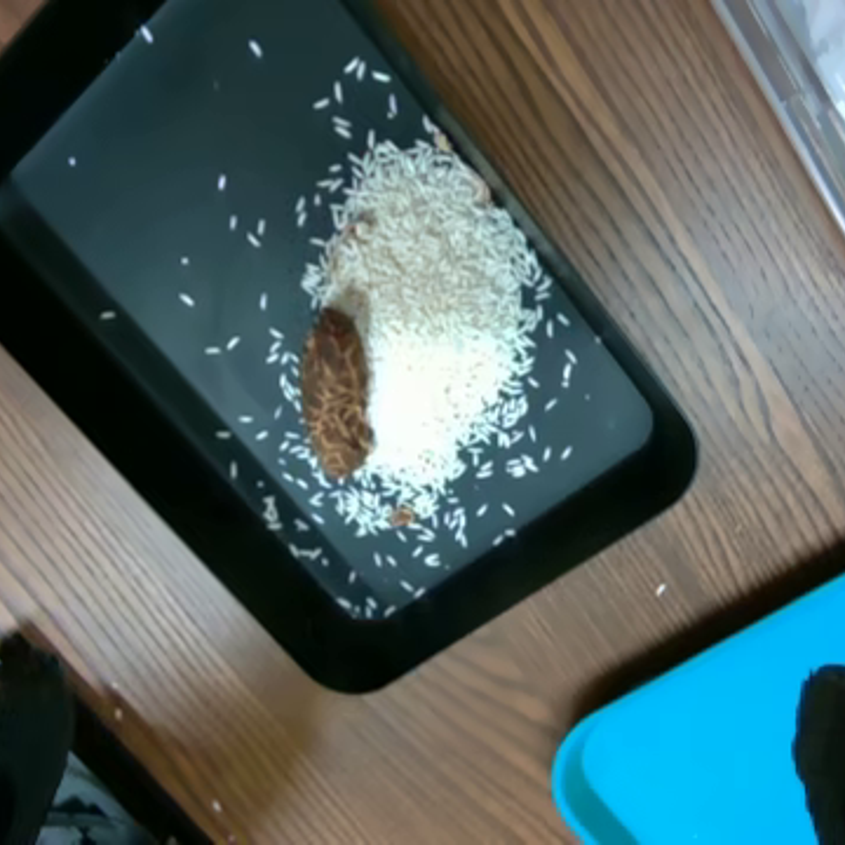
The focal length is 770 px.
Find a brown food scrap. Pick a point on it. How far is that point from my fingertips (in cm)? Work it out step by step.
Where the fingertips would meet: at (429, 695), depth ≈ 9.5 cm
Brown food scrap: at (336, 379), depth ≈ 29.2 cm
Ahead = object depth − fingertip depth = 29.2 − 9.5 = 19.7 cm
Right of the fingertips ≈ -3.8 cm
Down from the fingertips ≈ -5.2 cm
Straight-line distance = √(ahead² + right² + down²) = √(19.7² + (-3.8)² + (-5.2)²) = 20.7 cm
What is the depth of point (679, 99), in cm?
27.0
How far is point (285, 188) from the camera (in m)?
0.29
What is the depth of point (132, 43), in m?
0.28
